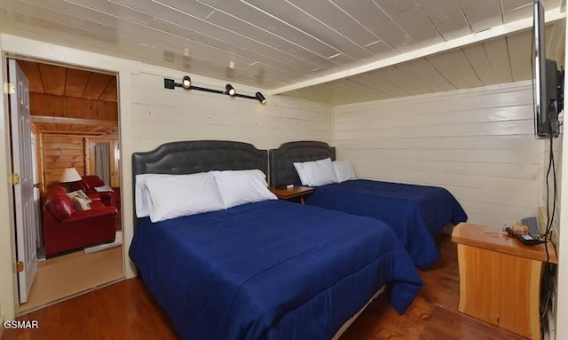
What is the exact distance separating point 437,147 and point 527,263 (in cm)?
230

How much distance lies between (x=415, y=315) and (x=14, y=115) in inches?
138

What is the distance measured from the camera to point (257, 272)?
1.24 metres

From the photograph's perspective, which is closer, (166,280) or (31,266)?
(166,280)

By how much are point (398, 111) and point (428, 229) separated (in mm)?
2069

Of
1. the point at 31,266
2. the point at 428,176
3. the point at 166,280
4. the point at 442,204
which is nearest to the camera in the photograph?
the point at 166,280

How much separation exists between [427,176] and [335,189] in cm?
149

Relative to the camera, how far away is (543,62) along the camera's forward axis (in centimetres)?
134

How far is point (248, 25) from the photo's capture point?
177 cm

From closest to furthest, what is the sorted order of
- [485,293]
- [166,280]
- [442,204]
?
[166,280]
[485,293]
[442,204]

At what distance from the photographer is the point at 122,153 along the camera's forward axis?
250cm

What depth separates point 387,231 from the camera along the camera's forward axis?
195cm

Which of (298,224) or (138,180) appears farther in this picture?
(138,180)

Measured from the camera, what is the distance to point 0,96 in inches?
72.9

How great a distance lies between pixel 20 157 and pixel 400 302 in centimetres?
327

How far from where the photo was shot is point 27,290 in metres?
2.17

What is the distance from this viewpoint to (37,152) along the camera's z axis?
18.1ft

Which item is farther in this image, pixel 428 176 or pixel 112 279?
pixel 428 176

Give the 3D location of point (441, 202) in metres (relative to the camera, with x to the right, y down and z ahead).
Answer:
(1.94, 0.40, 3.20)

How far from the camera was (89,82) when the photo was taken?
3.11 meters

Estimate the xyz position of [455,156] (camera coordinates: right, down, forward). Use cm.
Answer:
(237, -18, 359)

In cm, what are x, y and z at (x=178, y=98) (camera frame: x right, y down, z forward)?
(-115, -78, 285)

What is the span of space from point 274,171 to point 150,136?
1.70 metres
